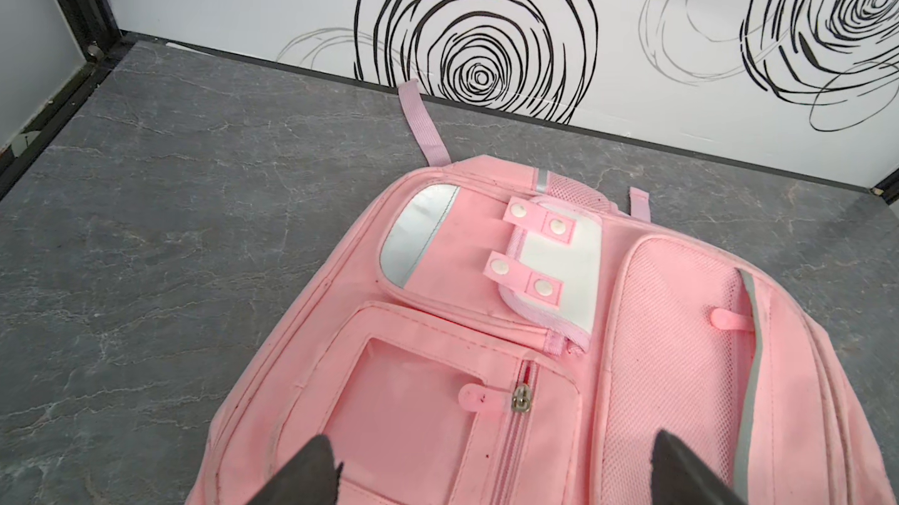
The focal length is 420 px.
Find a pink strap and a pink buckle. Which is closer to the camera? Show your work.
Pink strap: pixel (419, 119), depth ≈ 50.6 cm
Pink buckle: pixel (506, 270), depth ≈ 29.0 cm
Comparison: 29.0 < 50.6
Closer to the camera: pink buckle
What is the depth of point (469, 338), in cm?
26.1
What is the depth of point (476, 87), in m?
0.58
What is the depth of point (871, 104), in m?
0.64
